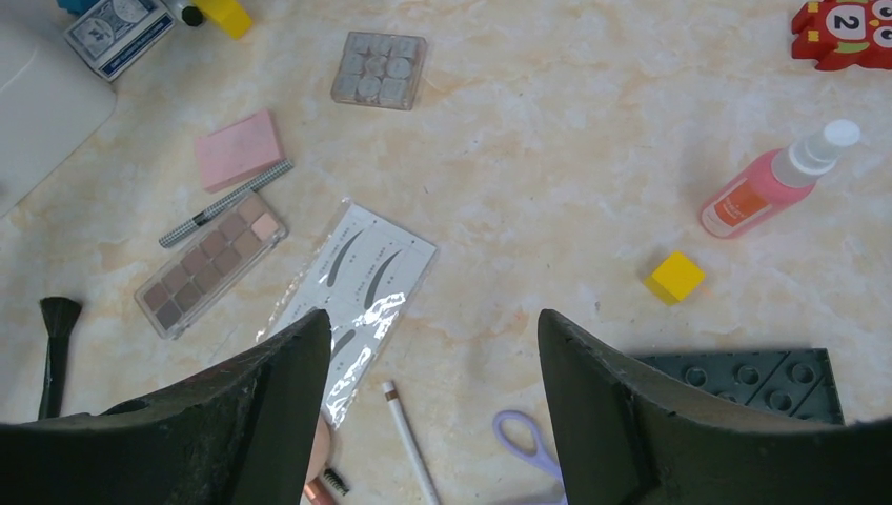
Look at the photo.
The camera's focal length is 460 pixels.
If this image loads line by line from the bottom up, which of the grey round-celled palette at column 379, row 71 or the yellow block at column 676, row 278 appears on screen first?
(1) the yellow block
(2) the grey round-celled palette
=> 1
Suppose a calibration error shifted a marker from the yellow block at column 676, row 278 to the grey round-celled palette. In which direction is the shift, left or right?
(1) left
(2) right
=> 1
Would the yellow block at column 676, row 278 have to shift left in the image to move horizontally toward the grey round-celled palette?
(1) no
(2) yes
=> 2
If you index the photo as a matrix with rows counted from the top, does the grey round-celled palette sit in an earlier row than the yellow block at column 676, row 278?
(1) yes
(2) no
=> 1
